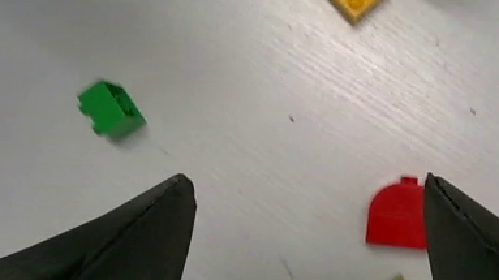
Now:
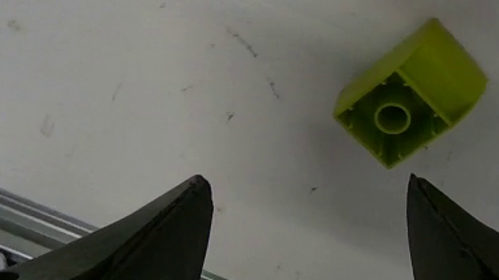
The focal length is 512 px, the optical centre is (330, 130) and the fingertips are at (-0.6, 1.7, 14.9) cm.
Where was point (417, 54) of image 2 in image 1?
out of view
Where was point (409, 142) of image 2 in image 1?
out of view
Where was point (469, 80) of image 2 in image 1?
out of view
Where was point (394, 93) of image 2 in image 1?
out of view
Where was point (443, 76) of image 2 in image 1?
out of view
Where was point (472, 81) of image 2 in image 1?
out of view
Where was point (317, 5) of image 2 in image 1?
[338, 257]
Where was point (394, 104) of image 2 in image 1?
out of view
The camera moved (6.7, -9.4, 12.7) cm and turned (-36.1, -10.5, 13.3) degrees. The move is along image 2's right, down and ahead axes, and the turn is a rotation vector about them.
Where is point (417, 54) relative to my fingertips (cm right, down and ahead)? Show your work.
In image 1: out of view, so can't triangulate
Depth ≈ 17.5 cm
Right of the camera = (x - centre x) · depth / focal length = (417 - 330) · 17.5 / 512 = 3.0 cm
Down from the camera = (y - centre y) · depth / focal length = (54 - 130) · 17.5 / 512 = -2.6 cm
Offset = (right, down, depth) - fingertips = (3.0, -2.6, 17.5) - (-0.6, 1.7, 14.9) = (3.6, -4.3, 2.6) cm
Between the fingers? no
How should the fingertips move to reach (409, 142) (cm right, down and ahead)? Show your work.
In image 1: out of view, so can't triangulate
Depth ≈ 19.2 cm
Right of the camera = (x - centre x) · depth / focal length = (409 - 330) · 19.2 / 512 = 3.0 cm
Down from the camera = (y - centre y) · depth / focal length = (142 - 130) · 19.2 / 512 = 0.4 cm
Offset = (right, down, depth) - fingertips = (3.0, 0.4, 19.2) - (-0.6, 1.7, 14.9) = (3.6, -1.3, 4.3) cm
Between the fingers? no
